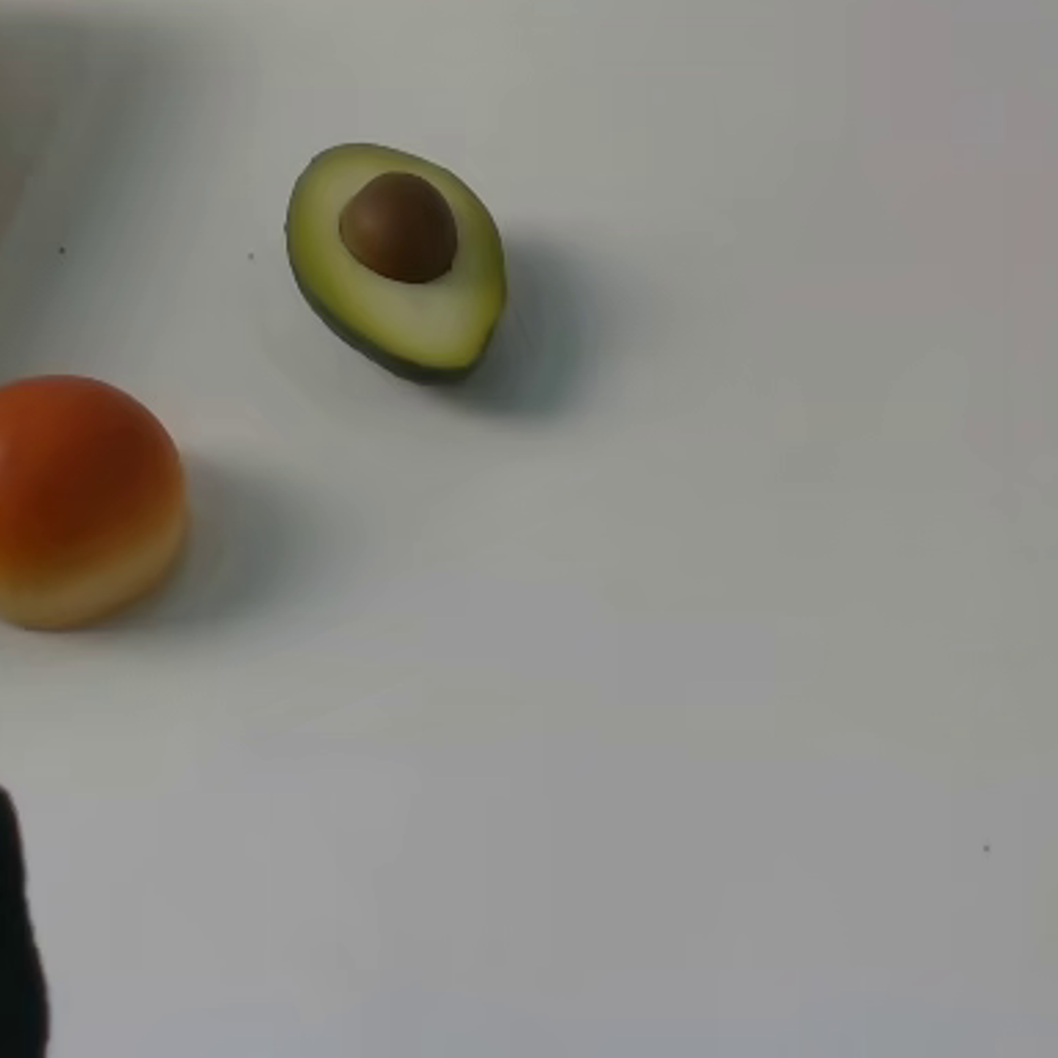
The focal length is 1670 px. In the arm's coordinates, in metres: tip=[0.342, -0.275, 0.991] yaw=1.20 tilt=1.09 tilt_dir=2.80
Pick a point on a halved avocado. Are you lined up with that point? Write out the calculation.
Halved avocado: pixel (395, 257)
Spot straight below the gripper: below the picture
Offset right in the picture ≈ -0.060 m
Offset up in the picture ≈ 0.261 m
Picture right, in the arm's axes = (cos(yaw), sin(yaw)) = (cos(1.20), sin(1.20)) = (0.362, 0.932)
Picture up, in the arm's axes = (-sin(yaw), cos(yaw)) = (-0.932, 0.362)
Move = offset right × picture right + offset up × picture up = -0.060 × (0.362, 0.932) + 0.261 × (-0.932, 0.362) = (-0.265, 0.039) m
New position = tip + move = (0.342, -0.275) + (-0.265, 0.039) = (0.077, -0.236) m
Distance to move = √((-0.265)² + 0.039²) = 0.268 m
Lined up (within 0.02 m)? 0.268 ≥ 0.02, so no
